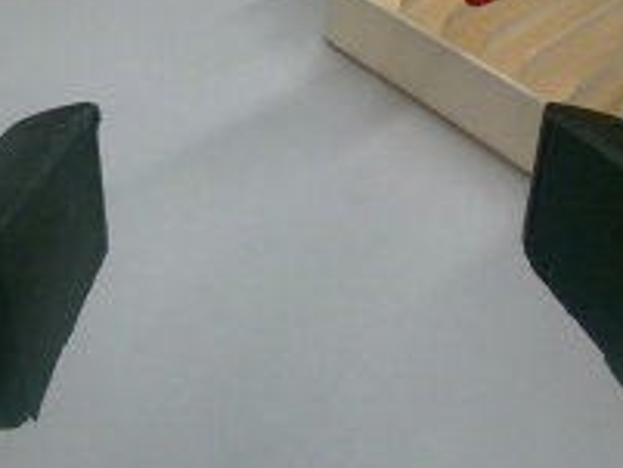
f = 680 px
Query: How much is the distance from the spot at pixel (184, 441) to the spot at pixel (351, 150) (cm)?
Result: 17.3 cm.
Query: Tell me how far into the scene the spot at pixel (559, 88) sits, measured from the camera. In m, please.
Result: 0.361 m.
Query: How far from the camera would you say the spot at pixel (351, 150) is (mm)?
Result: 351 mm.
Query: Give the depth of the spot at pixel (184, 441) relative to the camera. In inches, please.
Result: 9.6 in.
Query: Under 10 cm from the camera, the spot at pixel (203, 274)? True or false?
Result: False.
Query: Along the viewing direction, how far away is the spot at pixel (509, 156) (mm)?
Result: 349 mm.
